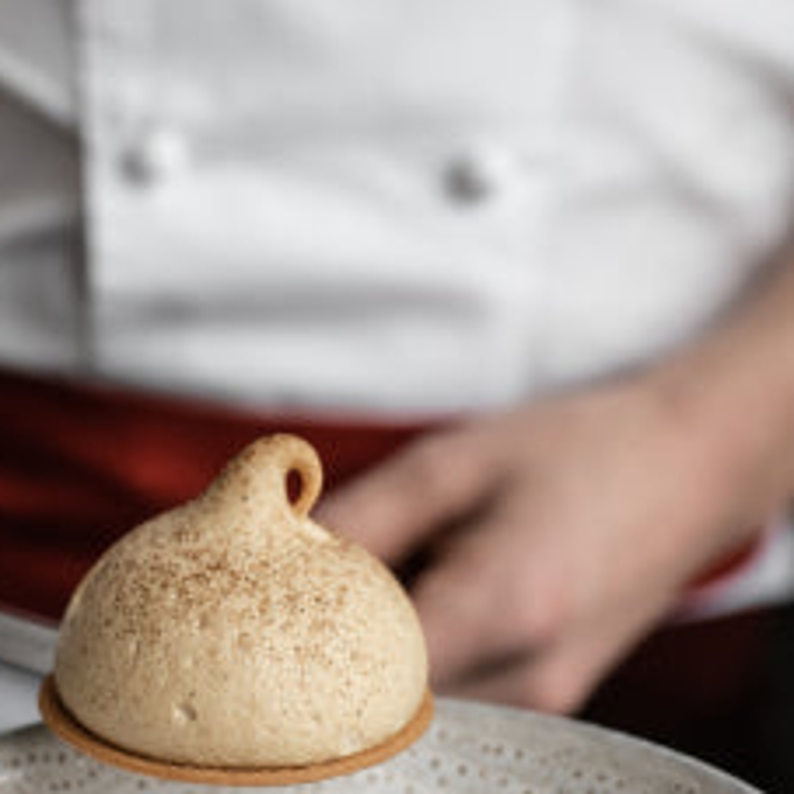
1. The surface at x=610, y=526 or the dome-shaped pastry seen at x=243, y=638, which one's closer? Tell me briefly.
The dome-shaped pastry seen at x=243, y=638 is closest.
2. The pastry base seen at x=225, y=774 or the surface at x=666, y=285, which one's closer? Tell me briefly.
The pastry base seen at x=225, y=774 is closest.
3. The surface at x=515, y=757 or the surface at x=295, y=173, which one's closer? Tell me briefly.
The surface at x=515, y=757 is closest.
